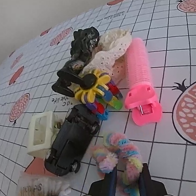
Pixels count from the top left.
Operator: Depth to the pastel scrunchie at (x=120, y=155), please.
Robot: 10.5 centimeters
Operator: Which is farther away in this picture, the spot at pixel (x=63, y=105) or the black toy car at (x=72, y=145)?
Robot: the spot at pixel (x=63, y=105)
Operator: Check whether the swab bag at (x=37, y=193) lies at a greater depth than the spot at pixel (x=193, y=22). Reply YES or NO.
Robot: NO
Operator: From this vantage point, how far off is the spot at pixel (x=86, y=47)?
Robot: 17.4 centimeters
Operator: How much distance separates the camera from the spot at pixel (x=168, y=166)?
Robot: 10.8 centimeters
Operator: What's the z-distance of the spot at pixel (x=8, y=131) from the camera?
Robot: 28.4 centimeters
